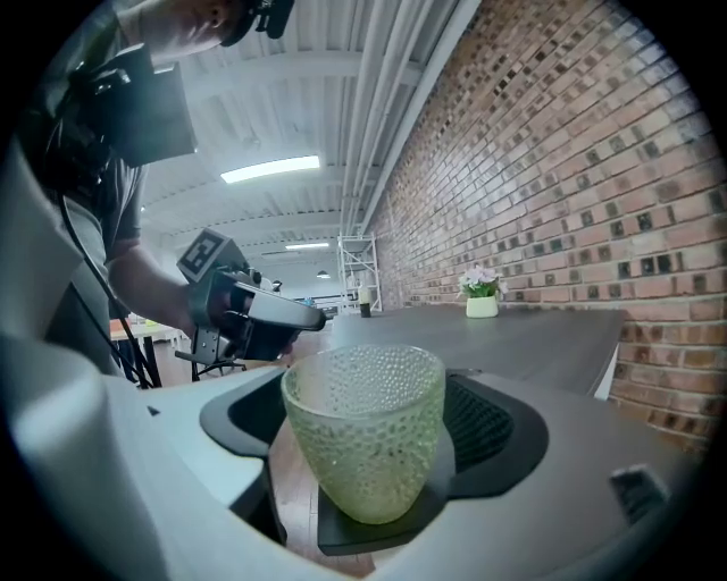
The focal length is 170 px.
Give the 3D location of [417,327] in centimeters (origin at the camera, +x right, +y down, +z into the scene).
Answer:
(19.5, 15.0, 59.9)

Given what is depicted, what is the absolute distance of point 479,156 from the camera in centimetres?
67.5

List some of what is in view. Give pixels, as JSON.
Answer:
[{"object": "cup", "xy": [365, 437]}]

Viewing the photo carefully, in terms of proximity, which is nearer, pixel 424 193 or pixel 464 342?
pixel 464 342

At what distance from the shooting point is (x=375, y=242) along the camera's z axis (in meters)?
2.95

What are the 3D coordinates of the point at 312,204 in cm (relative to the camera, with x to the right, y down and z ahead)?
(-111.6, -179.6, 350.9)

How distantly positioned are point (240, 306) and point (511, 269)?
945 mm

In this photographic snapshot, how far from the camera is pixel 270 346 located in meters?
0.19

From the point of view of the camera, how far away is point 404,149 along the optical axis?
145.8 cm

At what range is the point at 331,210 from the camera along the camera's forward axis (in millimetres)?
3876

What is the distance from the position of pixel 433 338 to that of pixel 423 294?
44.50 inches

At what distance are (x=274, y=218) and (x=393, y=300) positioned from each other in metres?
3.42

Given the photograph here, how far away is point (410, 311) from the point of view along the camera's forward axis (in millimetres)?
1057

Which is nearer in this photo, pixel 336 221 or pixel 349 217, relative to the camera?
pixel 349 217

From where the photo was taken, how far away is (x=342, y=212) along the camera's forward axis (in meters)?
3.20

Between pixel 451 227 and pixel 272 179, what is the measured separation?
2.76 metres

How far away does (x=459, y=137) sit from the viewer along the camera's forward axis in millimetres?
767

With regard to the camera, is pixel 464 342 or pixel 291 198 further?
pixel 291 198
